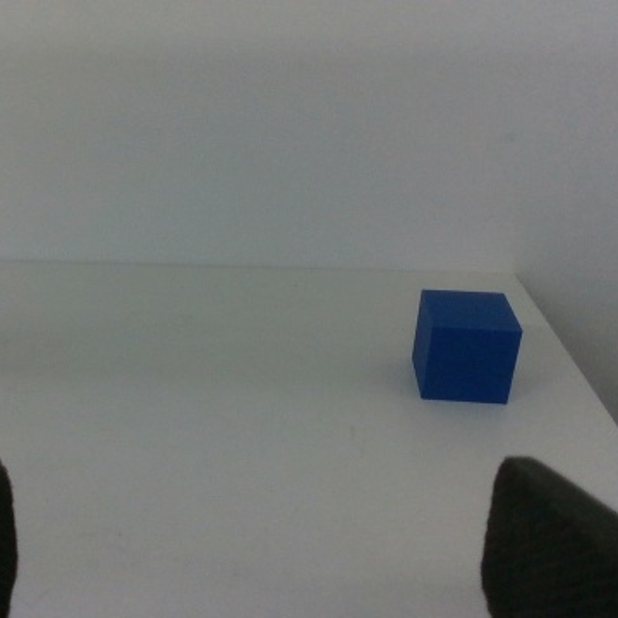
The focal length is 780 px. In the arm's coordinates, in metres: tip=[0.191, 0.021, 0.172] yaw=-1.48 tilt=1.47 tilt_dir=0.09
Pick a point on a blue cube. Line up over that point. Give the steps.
Blue cube: pixel (467, 345)
Where the gripper would land: below the image
Error right in the image ≈ 0.147 m
Error up in the image ≈ 0.307 m
Image right, in the arm's axes = (cos(yaw), sin(yaw)) = (cos(-1.48), sin(-1.48)) = (0.091, -0.996)
Image up, in the arm's axes = (-sin(yaw), cos(yaw)) = (0.996, 0.091)
Move = error right · image right + error up · image up = 0.147 · (0.091, -0.996) + 0.307 · (0.996, 0.091) = (0.319, -0.118) m
Goal = tip + move = (0.191, 0.021) + (0.319, -0.118) = (0.510, -0.097) m
Distance to move = √(0.319² + (-0.118)²) = 0.340 m
Already lined up (within 0.02 m)? 0.340 ≥ 0.02, so no
